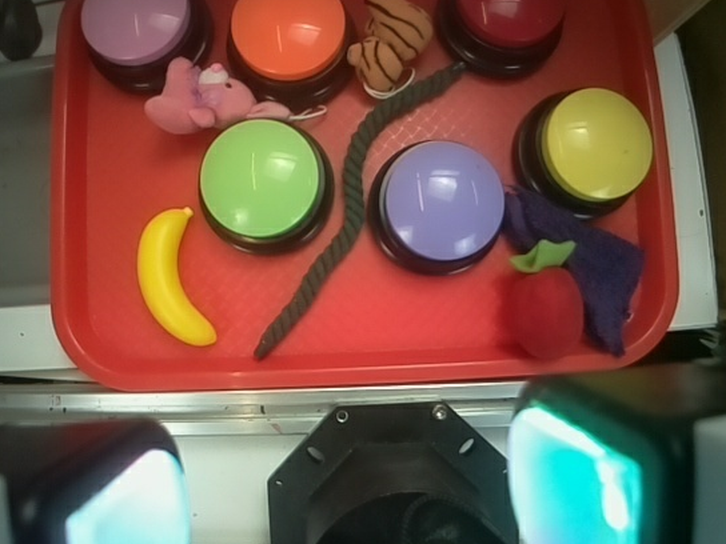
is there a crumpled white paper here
No
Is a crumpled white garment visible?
No
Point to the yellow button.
(597, 143)
